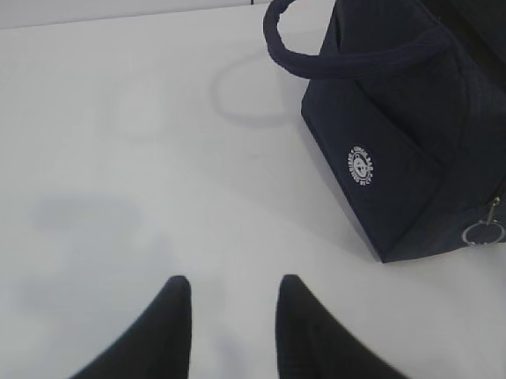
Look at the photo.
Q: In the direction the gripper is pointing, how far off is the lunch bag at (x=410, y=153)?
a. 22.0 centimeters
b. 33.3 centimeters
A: a
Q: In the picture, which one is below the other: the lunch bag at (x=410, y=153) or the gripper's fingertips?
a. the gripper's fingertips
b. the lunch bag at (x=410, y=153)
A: a
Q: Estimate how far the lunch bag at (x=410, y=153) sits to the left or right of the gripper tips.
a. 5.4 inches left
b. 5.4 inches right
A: b
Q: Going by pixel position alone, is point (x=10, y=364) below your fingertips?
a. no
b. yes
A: b
